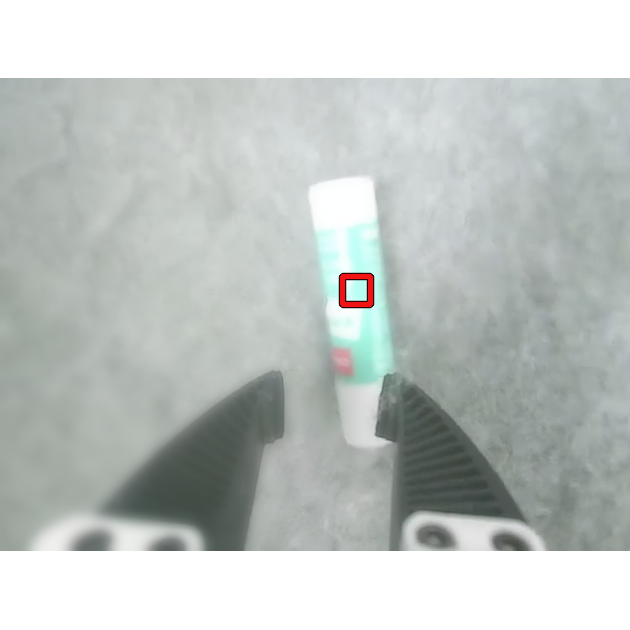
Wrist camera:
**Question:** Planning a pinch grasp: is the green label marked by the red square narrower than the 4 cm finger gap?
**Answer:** yes

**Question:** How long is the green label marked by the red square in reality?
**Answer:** 4.9 cm

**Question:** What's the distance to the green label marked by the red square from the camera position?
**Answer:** 13.6 cm

